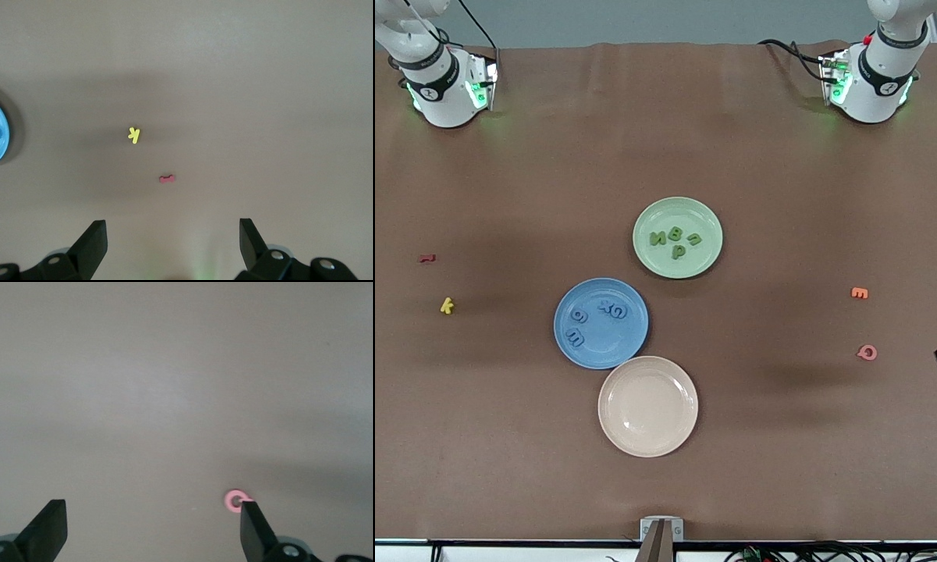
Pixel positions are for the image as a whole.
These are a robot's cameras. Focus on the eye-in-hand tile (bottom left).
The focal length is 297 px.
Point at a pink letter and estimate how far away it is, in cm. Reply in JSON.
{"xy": [235, 501], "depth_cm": 43.6}
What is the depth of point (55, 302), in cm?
50.1
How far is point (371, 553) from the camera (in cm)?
39.8
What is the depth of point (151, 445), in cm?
46.5
